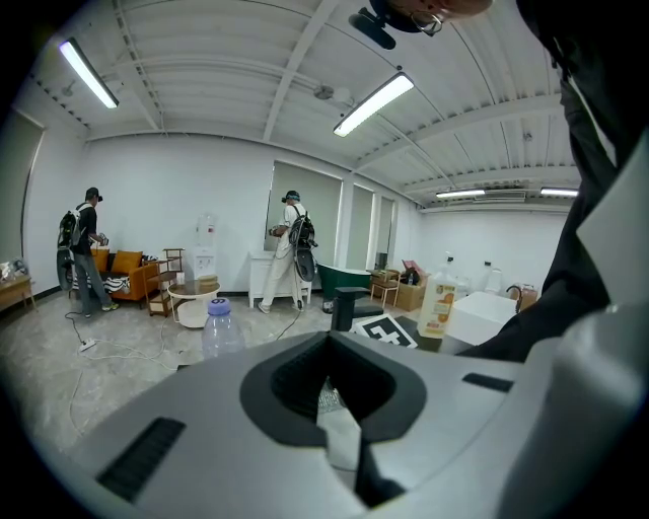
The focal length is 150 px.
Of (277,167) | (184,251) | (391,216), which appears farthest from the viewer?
(391,216)

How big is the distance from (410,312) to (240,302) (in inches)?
114.82

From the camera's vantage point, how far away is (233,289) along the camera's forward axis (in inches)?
92.44

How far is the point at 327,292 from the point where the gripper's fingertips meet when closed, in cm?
272.6

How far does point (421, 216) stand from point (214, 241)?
18.946ft

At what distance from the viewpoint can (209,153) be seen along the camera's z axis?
1856 mm

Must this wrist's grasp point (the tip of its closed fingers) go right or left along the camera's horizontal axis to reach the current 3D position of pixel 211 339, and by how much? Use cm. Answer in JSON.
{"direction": "left", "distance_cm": 16.5}

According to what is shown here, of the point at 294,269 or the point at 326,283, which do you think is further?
the point at 326,283

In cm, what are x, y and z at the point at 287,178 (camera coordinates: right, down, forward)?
(-71.6, -150.8, 264.5)

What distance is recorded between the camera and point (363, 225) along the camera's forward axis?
3.638 metres

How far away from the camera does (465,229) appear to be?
3.425m

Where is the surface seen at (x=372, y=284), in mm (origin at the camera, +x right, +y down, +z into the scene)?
(994, 546, 3101)

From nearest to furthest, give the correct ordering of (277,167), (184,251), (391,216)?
(184,251) < (277,167) < (391,216)

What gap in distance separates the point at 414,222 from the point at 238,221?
192.68 inches

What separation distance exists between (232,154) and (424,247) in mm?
5679

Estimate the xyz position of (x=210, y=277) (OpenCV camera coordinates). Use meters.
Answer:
(-1.387, 0.227, 1.579)

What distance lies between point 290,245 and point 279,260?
0.811 feet

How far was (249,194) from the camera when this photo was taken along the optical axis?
2336mm

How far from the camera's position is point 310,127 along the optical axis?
197.5 centimetres

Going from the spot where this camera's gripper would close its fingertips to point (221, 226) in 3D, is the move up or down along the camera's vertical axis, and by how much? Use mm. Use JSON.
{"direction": "up", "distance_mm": 572}

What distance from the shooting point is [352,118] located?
54.57 inches

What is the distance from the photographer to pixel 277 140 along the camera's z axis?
7.093 ft

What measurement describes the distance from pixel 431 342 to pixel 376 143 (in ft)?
9.729

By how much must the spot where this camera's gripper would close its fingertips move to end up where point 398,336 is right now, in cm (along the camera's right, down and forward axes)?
(9.0, 5.2, 7.2)

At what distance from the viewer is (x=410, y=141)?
1.686 m

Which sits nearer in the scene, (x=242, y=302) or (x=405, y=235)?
(x=242, y=302)

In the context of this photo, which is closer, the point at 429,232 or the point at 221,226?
the point at 221,226
